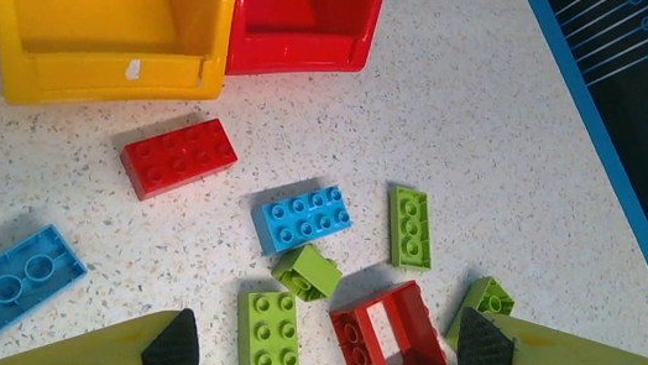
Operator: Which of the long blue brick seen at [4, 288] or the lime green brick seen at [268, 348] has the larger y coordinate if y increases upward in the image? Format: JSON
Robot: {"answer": "the long blue brick"}
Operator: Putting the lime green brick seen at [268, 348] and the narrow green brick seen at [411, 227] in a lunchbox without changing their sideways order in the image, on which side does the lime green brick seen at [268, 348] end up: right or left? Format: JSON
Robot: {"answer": "left"}
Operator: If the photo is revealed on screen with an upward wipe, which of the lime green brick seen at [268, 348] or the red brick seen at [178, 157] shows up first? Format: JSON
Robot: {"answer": "the lime green brick"}
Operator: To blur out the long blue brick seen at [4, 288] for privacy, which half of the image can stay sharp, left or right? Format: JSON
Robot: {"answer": "right"}
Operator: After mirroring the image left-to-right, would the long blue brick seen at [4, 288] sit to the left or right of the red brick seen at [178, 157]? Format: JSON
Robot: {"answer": "right"}
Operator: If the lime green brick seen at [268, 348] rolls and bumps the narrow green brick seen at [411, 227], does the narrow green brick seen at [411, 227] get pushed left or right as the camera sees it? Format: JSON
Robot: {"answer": "right"}
